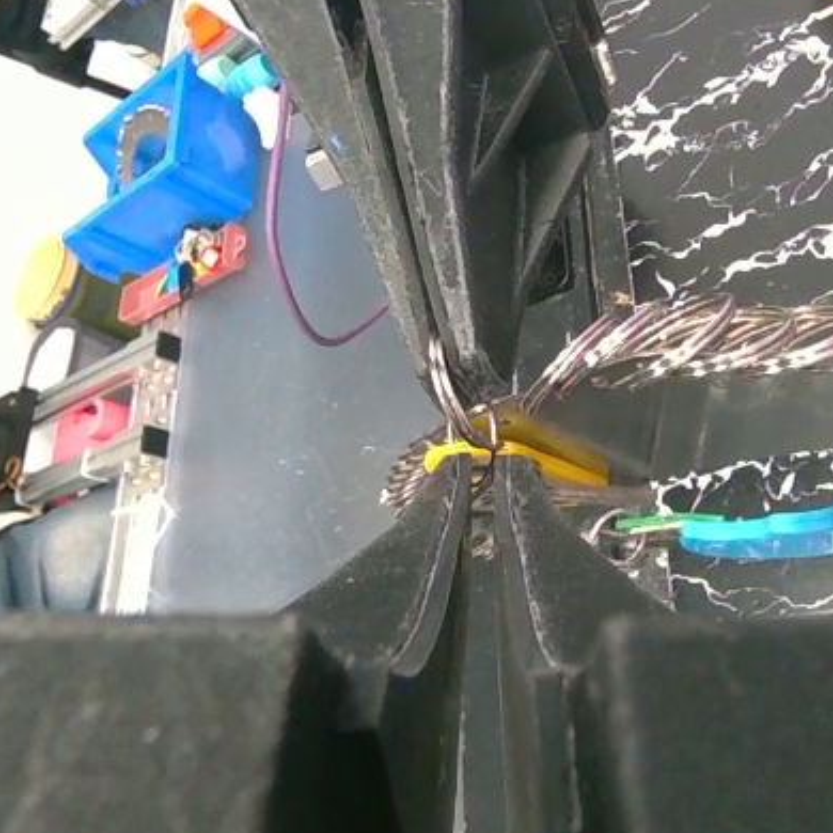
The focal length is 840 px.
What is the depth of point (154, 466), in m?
0.86
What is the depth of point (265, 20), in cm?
15.0
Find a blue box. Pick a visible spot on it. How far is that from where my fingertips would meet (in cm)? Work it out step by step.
Where the fingertips would meet: pixel (483, 472), depth ≈ 14.9 cm
Blue box: pixel (199, 176), depth ≈ 85.8 cm
Forward = object depth - fingertip depth = 85.8 - 14.9 = 70.9 cm
Right of the fingertips ≈ -29.9 cm
Down from the fingertips ≈ -21.0 cm
Total distance = √(forward² + right² + down²) = √(70.9² + (-29.9)² + (-21.0)²) = 79.8 cm
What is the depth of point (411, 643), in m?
0.07
